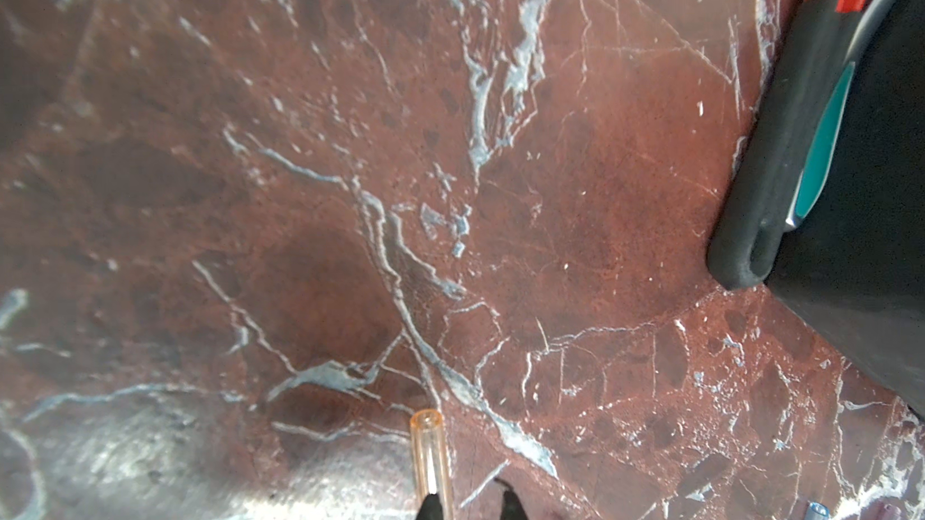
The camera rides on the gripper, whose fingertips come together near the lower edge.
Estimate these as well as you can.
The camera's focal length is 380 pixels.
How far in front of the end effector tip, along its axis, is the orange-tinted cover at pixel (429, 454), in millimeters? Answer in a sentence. The forward offset of the orange-tinted cover at pixel (429, 454) from the gripper's fingertips along the gripper's axis is 21mm.
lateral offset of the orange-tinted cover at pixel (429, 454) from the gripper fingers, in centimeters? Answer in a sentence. The lateral shift required before the jaws line up with the orange-tinted cover at pixel (429, 454) is 1.3cm to the left.
